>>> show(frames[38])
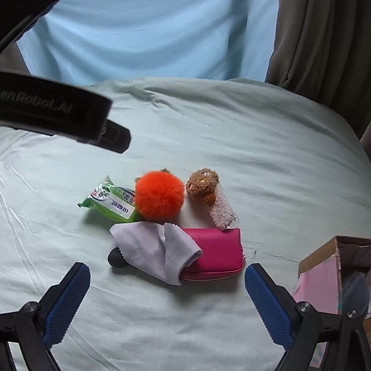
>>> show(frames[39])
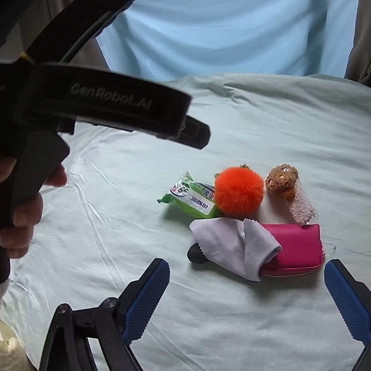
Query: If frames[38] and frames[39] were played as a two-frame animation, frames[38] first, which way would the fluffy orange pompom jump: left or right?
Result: right
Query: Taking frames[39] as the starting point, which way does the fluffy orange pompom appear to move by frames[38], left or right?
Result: left
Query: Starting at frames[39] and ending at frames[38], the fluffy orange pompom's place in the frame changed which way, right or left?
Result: left
